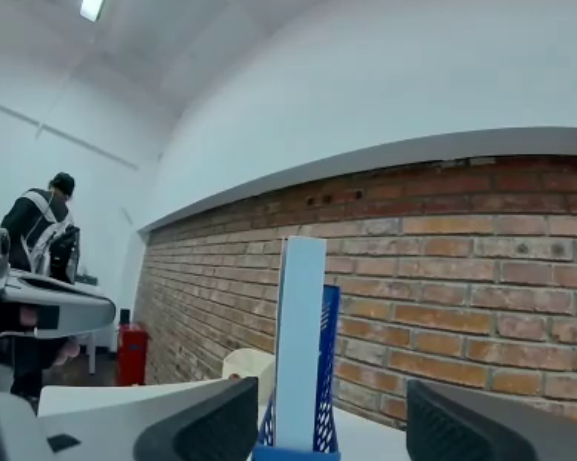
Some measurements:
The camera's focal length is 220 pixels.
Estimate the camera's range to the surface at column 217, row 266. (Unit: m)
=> 1.129 m
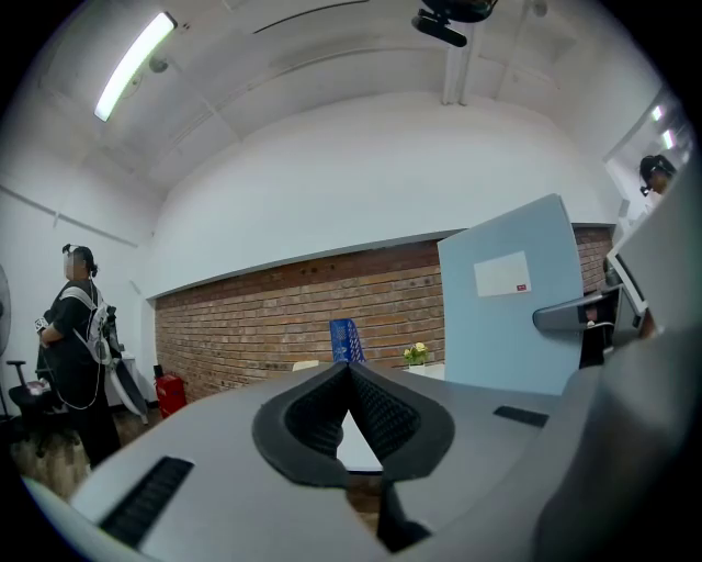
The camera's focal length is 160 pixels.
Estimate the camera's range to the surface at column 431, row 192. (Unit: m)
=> 0.812 m
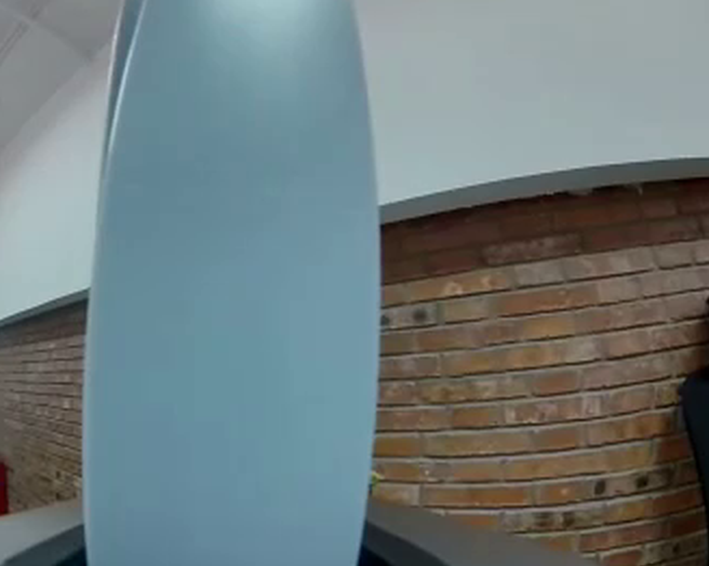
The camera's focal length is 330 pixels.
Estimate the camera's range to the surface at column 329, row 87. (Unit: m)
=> 0.073 m
